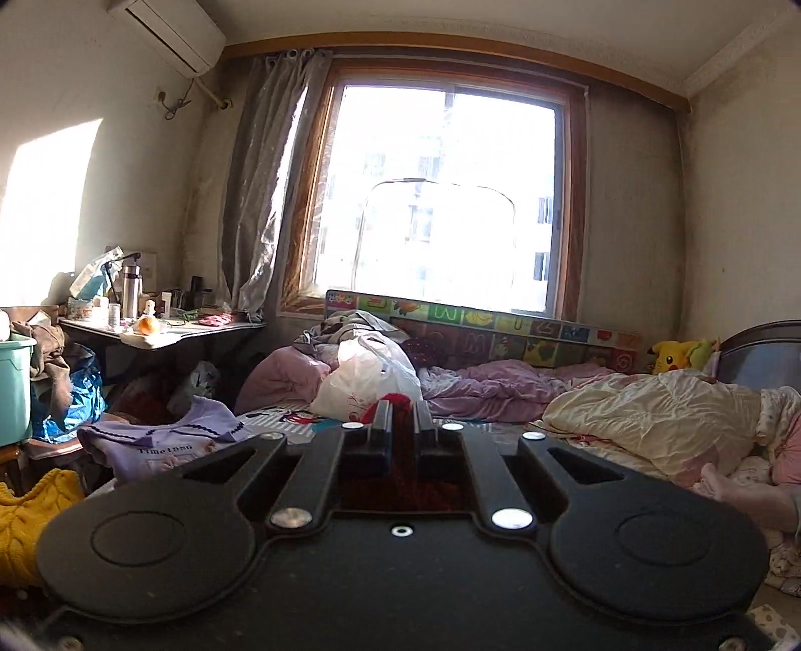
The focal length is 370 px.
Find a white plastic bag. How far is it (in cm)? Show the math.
Position in the image: (374, 369)
Opposite edges: (318, 390), (409, 361)
Span in pixels = √((409 - 318)² + (390 - 361)²) = 96 px
True span ≈ 33.3 cm
Depth = focal length × true span / span in pixels = 370 × 33.3 / 96 = 128.3 cm
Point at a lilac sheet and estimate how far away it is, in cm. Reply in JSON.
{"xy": [504, 389], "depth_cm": 144.4}
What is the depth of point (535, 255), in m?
1.92
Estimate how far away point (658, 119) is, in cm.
168.7
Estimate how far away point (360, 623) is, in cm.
3.8
